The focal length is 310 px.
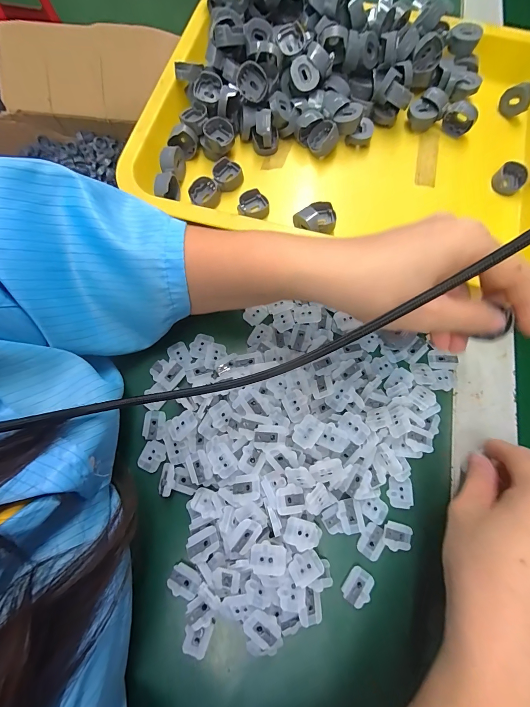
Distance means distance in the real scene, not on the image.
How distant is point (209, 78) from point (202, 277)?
0.752ft

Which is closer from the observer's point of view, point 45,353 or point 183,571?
point 45,353

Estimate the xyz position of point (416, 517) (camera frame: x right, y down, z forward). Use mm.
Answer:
(109, 118, 218)

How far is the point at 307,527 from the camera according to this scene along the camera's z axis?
19.6 centimetres

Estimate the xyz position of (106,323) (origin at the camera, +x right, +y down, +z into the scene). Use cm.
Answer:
(-11.3, -2.1, 22.1)

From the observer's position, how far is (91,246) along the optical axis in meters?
0.195

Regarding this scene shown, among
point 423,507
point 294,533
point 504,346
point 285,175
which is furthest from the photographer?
point 285,175

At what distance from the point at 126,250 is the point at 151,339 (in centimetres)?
7.1

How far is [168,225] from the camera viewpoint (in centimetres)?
19.8

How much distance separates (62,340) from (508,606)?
27.0 centimetres

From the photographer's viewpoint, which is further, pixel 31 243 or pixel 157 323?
pixel 157 323

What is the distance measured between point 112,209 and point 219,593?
252 millimetres

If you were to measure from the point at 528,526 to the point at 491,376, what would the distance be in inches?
5.25

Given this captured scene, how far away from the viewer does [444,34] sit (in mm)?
297

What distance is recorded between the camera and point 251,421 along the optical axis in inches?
8.05

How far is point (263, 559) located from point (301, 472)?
0.055 m

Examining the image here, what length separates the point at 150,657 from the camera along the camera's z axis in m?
0.205

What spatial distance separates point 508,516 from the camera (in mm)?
149

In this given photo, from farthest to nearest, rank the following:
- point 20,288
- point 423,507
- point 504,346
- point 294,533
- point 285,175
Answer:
point 285,175, point 504,346, point 423,507, point 294,533, point 20,288

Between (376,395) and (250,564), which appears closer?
(250,564)

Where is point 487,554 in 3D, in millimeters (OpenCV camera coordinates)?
(108, 97, 146)

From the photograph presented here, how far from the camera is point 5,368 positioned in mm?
168

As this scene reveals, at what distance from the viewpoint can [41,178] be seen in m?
0.181
